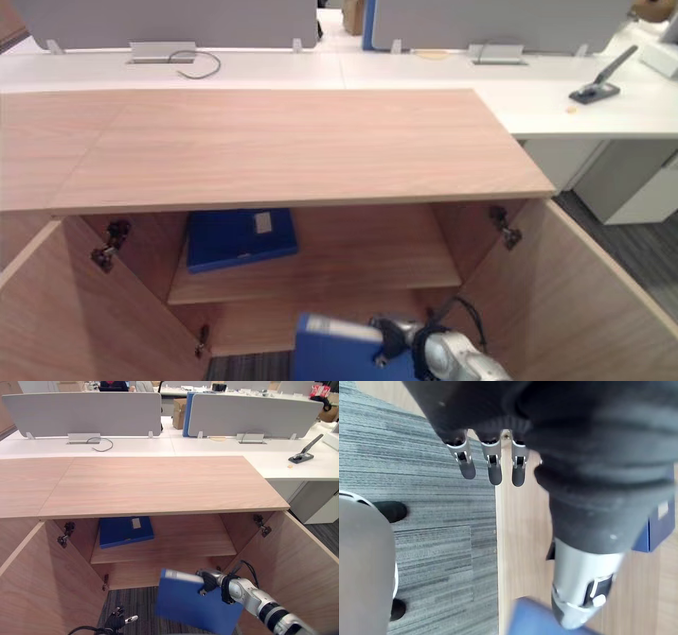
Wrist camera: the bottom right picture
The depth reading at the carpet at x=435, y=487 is 22.5 inches.
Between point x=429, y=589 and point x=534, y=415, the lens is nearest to point x=534, y=415.
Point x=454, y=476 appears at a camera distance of 24.0 inches.
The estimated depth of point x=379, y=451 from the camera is 19.1 inches.
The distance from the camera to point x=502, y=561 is 27.7 inches.
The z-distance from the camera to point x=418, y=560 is 21.5 inches.
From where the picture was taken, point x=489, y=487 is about 27.4 inches away.
